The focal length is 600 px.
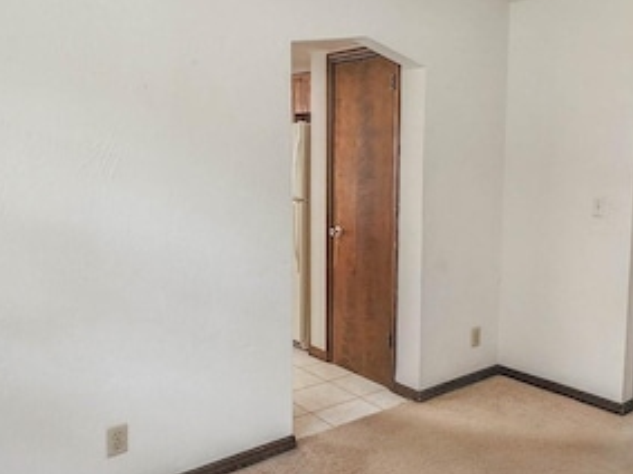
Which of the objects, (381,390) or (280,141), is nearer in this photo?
(280,141)

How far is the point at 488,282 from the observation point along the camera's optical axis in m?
3.75

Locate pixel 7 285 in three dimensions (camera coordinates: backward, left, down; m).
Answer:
(-2.36, 1.00, 0.16)

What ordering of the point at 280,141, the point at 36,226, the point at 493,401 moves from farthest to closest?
the point at 493,401 → the point at 280,141 → the point at 36,226

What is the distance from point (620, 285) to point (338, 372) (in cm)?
194

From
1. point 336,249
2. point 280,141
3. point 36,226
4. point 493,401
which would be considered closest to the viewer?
point 36,226

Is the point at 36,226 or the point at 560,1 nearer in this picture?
the point at 36,226

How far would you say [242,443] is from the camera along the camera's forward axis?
2901 millimetres

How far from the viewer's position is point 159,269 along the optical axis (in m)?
2.62

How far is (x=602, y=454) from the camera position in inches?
106

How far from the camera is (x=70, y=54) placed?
238 centimetres

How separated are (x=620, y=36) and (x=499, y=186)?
1153mm

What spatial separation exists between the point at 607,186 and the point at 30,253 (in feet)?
8.89

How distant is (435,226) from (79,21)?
197 cm

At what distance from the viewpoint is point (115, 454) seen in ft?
8.55

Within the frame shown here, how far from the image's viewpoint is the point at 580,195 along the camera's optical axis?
328 cm

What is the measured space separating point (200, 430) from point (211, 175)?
110cm

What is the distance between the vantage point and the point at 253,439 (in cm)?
293

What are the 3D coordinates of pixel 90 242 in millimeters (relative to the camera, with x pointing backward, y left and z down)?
(-2480, 785, 20)

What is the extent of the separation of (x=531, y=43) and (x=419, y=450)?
2.45 m

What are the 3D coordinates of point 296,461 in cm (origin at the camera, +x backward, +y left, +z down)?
(-291, 6, 104)

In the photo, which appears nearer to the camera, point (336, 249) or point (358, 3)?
point (358, 3)

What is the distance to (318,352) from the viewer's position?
4.43m
